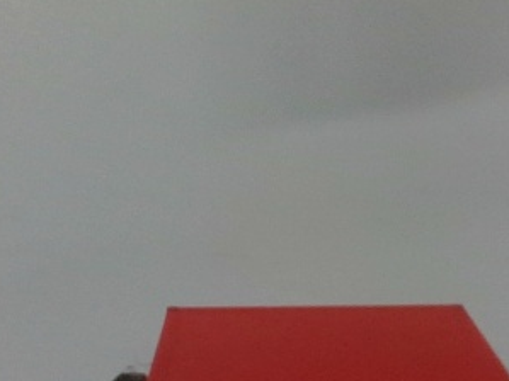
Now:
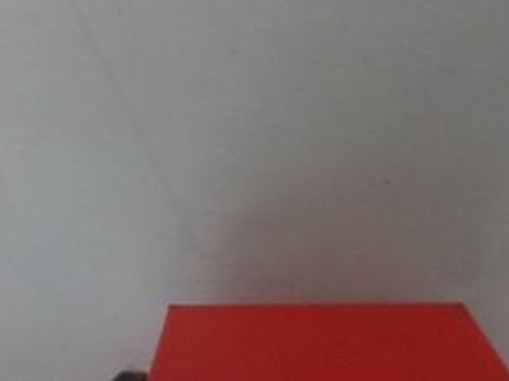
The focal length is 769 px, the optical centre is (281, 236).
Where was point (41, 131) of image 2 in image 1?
out of view
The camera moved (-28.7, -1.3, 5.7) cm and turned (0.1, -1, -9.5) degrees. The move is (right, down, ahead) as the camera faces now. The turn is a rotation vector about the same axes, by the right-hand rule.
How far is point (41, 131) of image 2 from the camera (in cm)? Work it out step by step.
Match in image 1: out of view, so can't triangulate
Depth by eye ~ 12.9 cm
